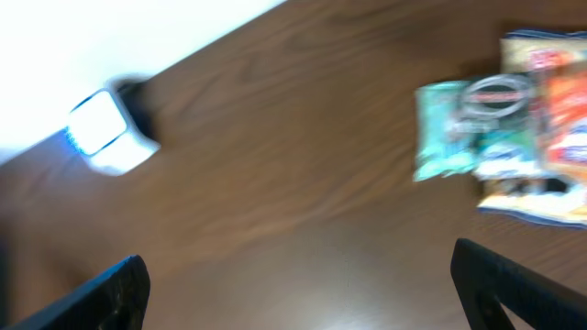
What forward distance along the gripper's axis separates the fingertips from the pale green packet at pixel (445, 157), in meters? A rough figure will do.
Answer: around 0.25 meters
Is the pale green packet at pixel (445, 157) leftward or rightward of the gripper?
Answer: right
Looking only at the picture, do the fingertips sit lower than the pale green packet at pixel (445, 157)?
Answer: yes
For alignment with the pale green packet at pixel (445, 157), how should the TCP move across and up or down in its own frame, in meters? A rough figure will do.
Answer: 0.18 meters to the right, 0.07 meters down
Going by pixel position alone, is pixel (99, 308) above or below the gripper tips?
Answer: below
